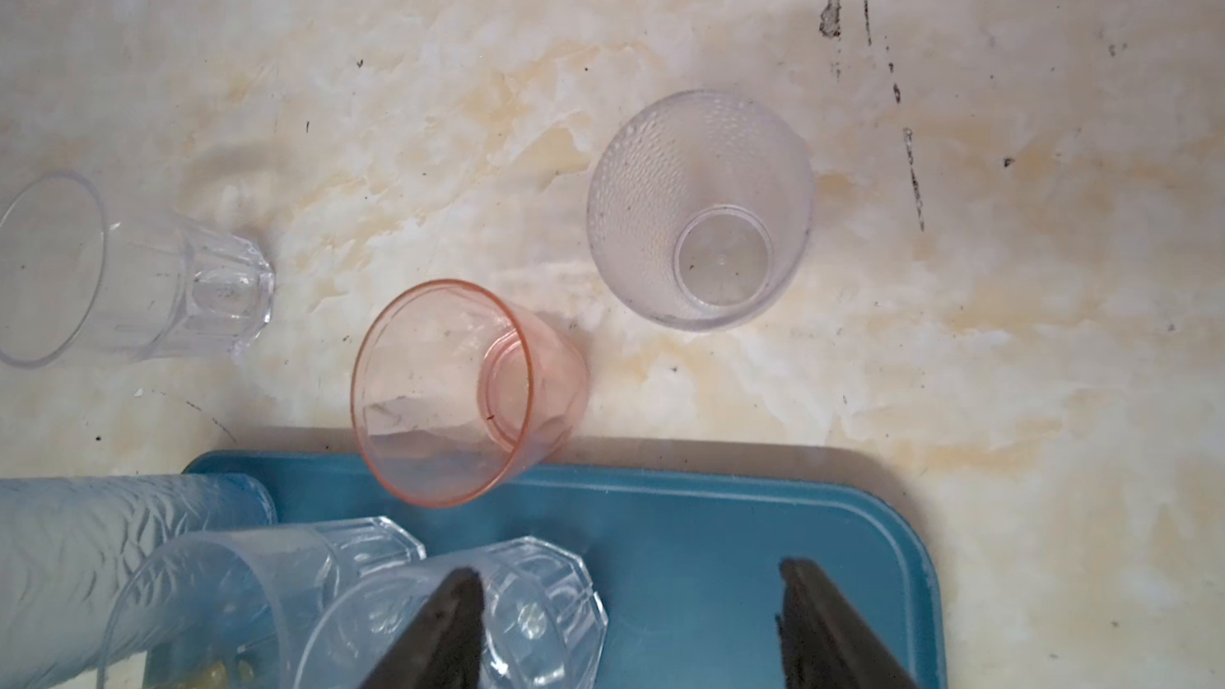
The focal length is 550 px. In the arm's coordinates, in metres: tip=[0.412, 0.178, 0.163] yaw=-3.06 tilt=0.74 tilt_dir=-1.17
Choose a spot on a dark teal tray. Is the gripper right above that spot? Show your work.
Dark teal tray: pixel (683, 542)
Going straight down, the gripper lands at: (726, 512)
Error right in the picture ≈ -0.018 m
Error up in the picture ≈ -0.012 m
Picture right, in the arm's axes = (cos(yaw), sin(yaw)) = (cos(-3.06), sin(-3.06)) = (-0.997, -0.082)
Picture up, in the arm's axes = (-sin(yaw), cos(yaw)) = (0.082, -0.997)
Move = error right × picture right + error up × picture up = -0.018 × (-0.997, -0.082) + (-0.012) × (0.082, -0.997) = (0.017, 0.013) m
New position = tip + move = (0.412, 0.178) + (0.017, 0.013) = (0.429, 0.191) m
Distance to move = √(0.017² + 0.013²) = 0.021 m
Lined up (within 0.02 m)? 0.021 ≥ 0.02, so no
